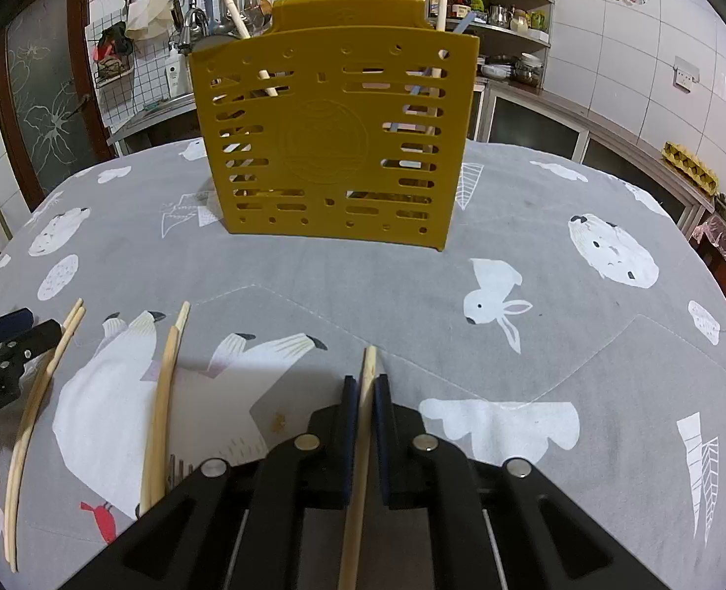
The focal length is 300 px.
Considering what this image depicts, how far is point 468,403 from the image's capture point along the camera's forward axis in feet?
0.39

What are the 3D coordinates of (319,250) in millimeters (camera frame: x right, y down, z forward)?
(-27, -27, 185)

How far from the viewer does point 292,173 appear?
0.16 metres

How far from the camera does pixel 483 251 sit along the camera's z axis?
184 millimetres

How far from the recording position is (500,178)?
0.25 meters

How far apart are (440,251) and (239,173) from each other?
134mm

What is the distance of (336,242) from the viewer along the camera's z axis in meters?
0.19

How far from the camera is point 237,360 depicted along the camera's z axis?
132 mm

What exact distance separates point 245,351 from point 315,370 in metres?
0.04

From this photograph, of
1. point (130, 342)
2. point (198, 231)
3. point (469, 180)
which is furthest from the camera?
point (469, 180)

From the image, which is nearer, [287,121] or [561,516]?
[561,516]

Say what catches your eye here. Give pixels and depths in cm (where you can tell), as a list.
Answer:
- wooden chopstick (360, 454)
- yellow slotted utensil holder (333, 144): 14.8 cm

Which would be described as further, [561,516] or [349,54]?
[349,54]

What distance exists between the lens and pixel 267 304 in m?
0.16

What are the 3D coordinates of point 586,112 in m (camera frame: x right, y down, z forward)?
(0.993, -0.827, 0.894)

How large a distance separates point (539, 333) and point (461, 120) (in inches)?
4.65

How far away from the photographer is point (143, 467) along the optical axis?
92mm

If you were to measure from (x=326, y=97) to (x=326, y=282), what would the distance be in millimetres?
100
